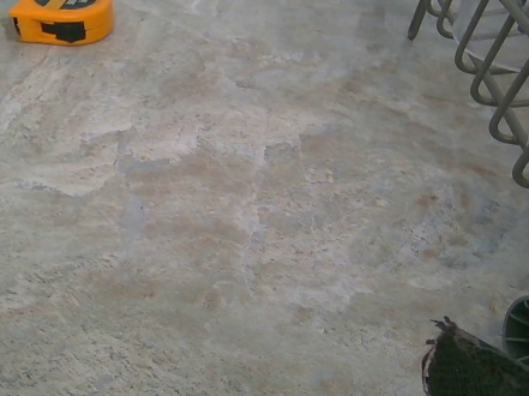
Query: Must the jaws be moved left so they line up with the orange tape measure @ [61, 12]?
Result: yes
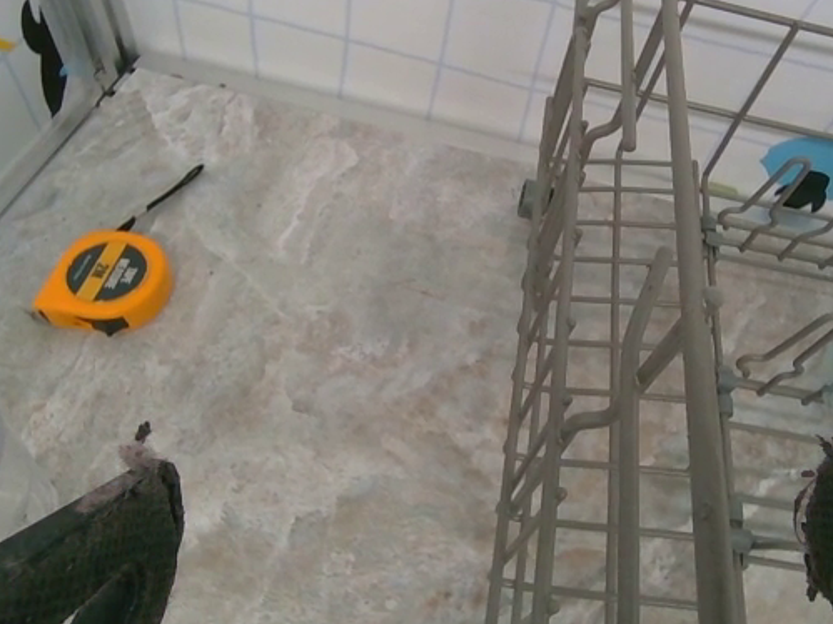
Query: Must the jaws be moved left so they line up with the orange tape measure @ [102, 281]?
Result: yes
